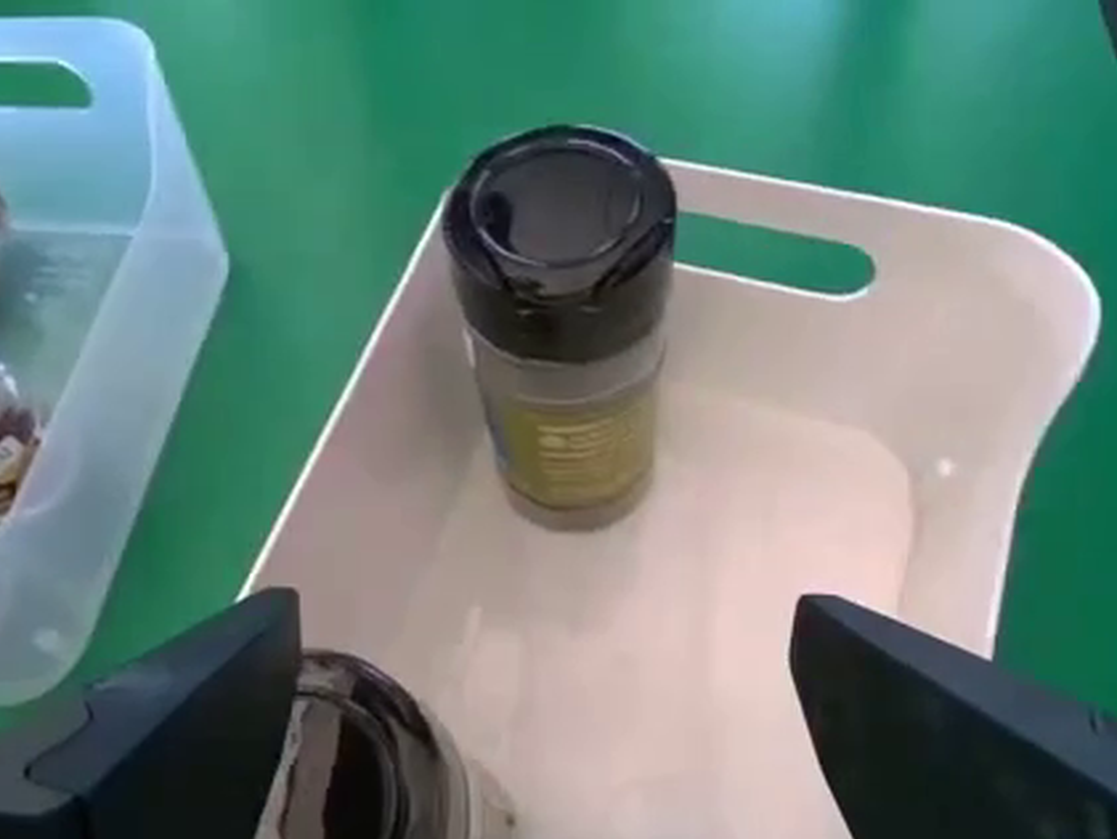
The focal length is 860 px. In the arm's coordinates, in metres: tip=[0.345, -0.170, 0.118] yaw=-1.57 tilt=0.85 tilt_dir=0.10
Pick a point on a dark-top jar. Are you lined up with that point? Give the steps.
Dark-top jar: pixel (343, 803)
Where the gripper would land if lowered vertically: (545, 792)
Gap right in the image: about -0.026 m
Gap up in the image: about -0.017 m
Image right, in the arm's axes = (cos(yaw), sin(yaw)) = (cos(-1.57), sin(-1.57)) = (0.001, -1.000)
Image up, in the arm's axes = (-sin(yaw), cos(yaw)) = (1.000, 0.001)
Move = gap right * image right + gap up * image up = -0.026 * (0.001, -1.000) + (-0.017) * (1.000, 0.001) = (-0.017, 0.026) m
Target = tip + move = (0.345, -0.170) + (-0.017, 0.026) = (0.328, -0.144) m
Length of the move = sqrt((-0.017)^2 + 0.026^2) = 0.031 m
Lined up (within 0.02 m)? 0.031 >= 0.02, so no
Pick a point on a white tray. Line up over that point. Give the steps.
White tray: pixel (972, 505)
Where the gripper would land if lowered vertically: (545, 792)
Gap right in the image: about 0.103 m
Gap up in the image: about 0.055 m
Image right, in the arm's axes = (cos(yaw), sin(yaw)) = (cos(-1.57), sin(-1.57)) = (0.001, -1.000)
Image up, in the arm's axes = (-sin(yaw), cos(yaw)) = (1.000, 0.001)
Move = gap right * image right + gap up * image up = 0.103 * (0.001, -1.000) + 0.055 * (1.000, 0.001) = (0.055, -0.103) m
Target = tip + move = (0.345, -0.170) + (0.055, -0.103) = (0.400, -0.273) m
Length of the move = sqrt(0.055^2 + (-0.103)^2) = 0.117 m
Lined up to begin with (within 0.02 m)? 0.117 >= 0.02, so no
